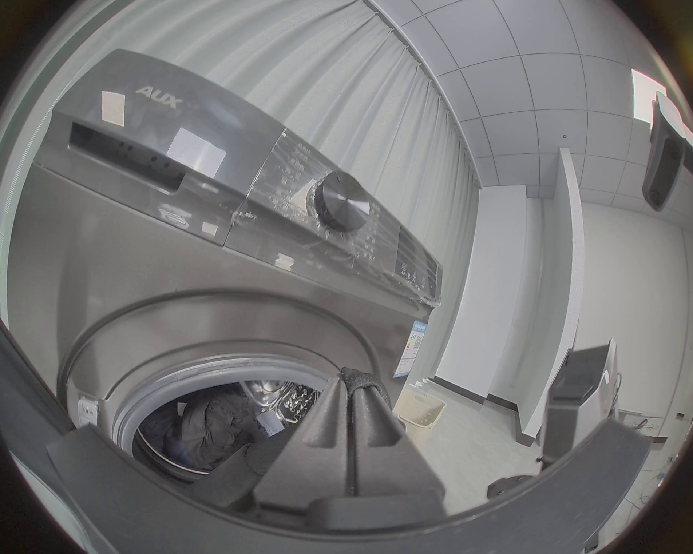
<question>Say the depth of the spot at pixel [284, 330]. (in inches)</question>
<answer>It's about 7.0in away.</answer>
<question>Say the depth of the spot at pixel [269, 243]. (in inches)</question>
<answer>It's about 5.6in away.</answer>
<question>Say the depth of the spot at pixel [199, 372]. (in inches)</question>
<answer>It's about 4.9in away.</answer>
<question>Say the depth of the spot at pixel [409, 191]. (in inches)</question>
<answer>It's about 44.5in away.</answer>
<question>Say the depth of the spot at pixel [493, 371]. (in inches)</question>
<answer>It's about 69.6in away.</answer>
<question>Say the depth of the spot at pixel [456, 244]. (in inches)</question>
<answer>It's about 73.8in away.</answer>
